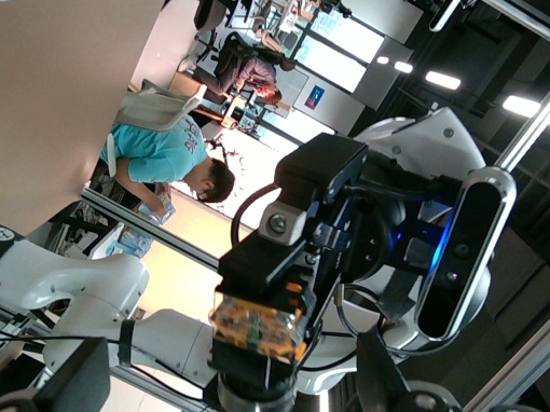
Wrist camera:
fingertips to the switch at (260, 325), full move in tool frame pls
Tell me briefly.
Move 0.9 centimetres right, 4.5 centimetres down and 11.7 centimetres forward.
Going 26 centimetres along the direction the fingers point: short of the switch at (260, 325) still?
No.
